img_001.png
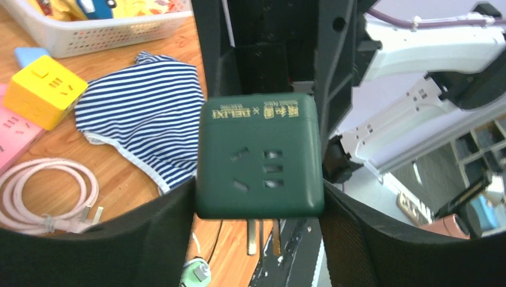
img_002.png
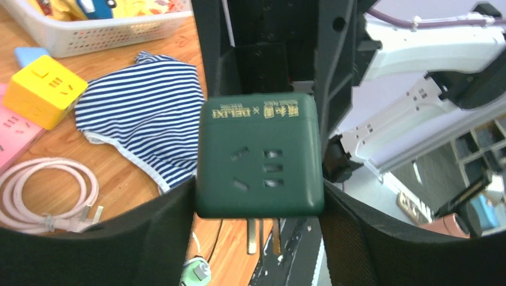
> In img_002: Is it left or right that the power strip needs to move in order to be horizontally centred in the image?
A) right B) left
A
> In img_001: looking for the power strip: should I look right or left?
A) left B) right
A
